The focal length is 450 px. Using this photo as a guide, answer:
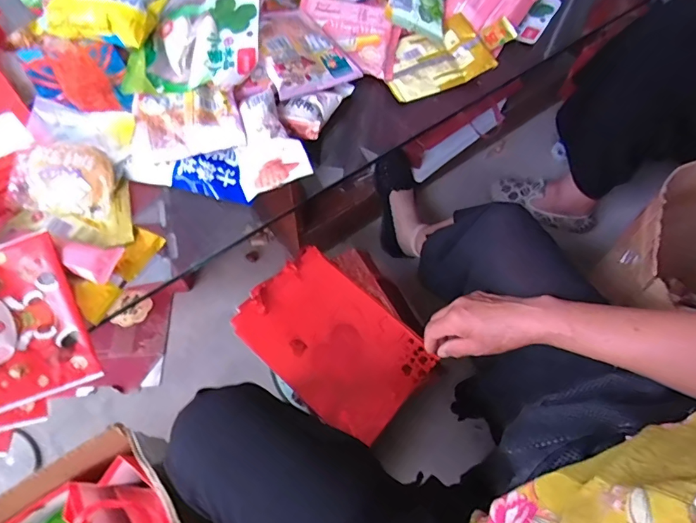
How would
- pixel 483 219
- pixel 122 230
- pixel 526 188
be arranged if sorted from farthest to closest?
pixel 526 188
pixel 483 219
pixel 122 230

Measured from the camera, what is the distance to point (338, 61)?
1.859 feet

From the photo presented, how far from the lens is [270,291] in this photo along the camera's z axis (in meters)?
0.72

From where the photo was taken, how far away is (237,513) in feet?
1.18

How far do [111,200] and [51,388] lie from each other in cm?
19.2

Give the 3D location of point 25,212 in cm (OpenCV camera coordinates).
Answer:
(-33.0, -5.0, 47.0)

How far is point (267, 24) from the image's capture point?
21.47 inches

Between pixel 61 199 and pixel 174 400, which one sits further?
pixel 174 400

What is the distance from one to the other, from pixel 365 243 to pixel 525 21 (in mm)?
538

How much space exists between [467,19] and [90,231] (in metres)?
0.54

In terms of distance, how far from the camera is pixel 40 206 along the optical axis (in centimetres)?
46.9

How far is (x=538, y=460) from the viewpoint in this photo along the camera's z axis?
39.5 cm

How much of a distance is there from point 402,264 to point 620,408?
0.60 m

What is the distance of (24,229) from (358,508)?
42.2cm

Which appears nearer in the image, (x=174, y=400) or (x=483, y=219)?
(x=483, y=219)

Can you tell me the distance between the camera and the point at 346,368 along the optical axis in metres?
0.68

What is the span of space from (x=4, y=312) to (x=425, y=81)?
525 millimetres

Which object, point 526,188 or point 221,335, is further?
point 526,188

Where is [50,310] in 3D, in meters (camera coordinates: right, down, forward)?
(-0.270, 0.044, 0.415)

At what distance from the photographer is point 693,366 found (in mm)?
388

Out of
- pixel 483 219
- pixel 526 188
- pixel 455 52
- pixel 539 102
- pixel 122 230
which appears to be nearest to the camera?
pixel 122 230

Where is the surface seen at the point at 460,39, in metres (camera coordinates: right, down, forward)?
(0.153, -0.300, 0.607)

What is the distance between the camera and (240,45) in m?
0.51
